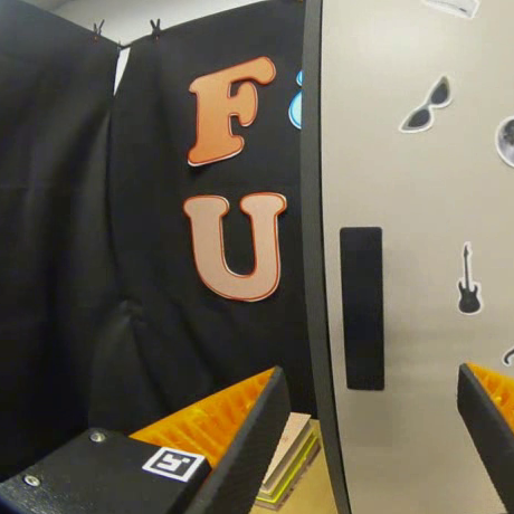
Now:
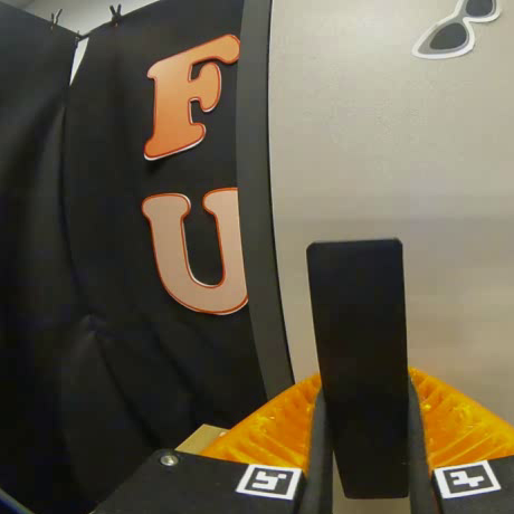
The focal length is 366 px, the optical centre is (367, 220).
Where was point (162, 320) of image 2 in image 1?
[193, 306]
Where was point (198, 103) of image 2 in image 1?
[237, 118]
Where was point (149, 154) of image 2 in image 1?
[192, 161]
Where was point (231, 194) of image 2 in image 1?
[267, 199]
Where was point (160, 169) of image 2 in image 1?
[202, 174]
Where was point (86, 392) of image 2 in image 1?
[116, 370]
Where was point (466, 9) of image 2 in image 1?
[431, 98]
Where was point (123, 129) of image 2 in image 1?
[167, 136]
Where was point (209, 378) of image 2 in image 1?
[230, 359]
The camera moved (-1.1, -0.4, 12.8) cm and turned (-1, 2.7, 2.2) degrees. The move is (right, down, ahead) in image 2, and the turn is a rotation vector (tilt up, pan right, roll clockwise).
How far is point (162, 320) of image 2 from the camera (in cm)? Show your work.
Same point in image 1: (193, 306)
Lens distortion: too large to triangulate
Depth by eye ~ 74.4 cm
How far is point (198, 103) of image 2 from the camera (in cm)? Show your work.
Same point in image 1: (237, 118)
Lens distortion: too large to triangulate
Depth by eye ~ 69.1 cm
